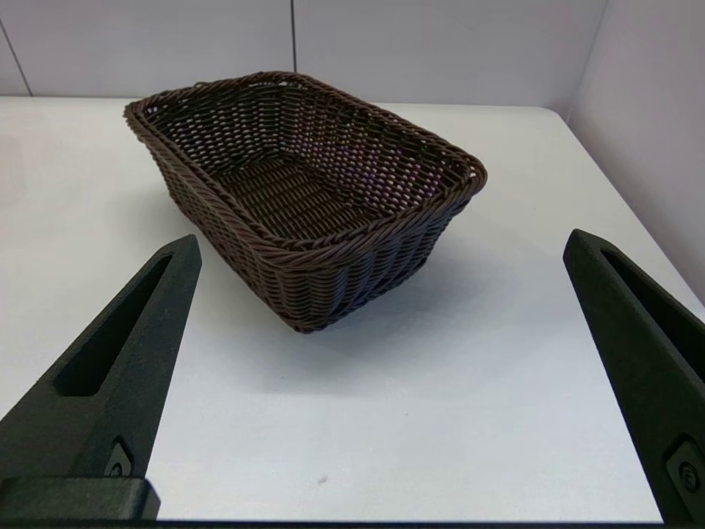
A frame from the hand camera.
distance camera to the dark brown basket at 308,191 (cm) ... 46.8
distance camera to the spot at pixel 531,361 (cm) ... 32.7
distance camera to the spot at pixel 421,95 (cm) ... 68.3
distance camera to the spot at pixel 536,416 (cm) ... 29.2
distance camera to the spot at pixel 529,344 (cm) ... 33.8
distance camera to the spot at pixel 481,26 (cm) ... 62.2
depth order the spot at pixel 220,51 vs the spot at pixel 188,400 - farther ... spot at pixel 220,51
